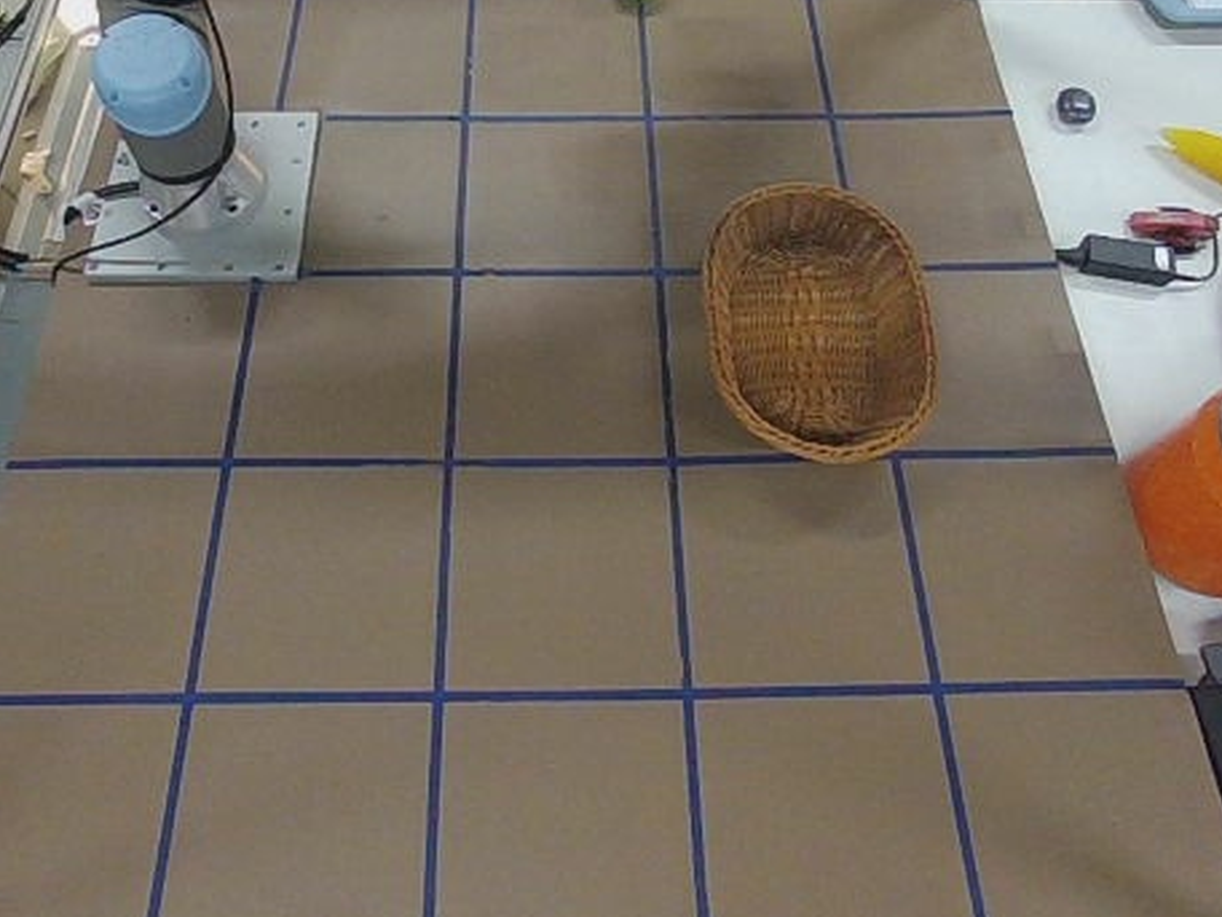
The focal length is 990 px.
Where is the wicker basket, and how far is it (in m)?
(824, 347), 1.111 m
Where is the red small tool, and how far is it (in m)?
(1175, 226), 1.273 m
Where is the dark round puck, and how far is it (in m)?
(1073, 105), 1.387 m
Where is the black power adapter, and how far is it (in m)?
(1116, 256), 1.257 m
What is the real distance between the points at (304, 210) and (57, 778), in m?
0.655
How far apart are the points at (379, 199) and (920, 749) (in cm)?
84.4
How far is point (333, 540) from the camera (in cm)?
102.4
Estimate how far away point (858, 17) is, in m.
1.389
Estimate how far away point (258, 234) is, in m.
1.198
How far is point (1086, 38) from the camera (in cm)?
147.0
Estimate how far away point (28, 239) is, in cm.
218.3
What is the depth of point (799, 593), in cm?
98.8
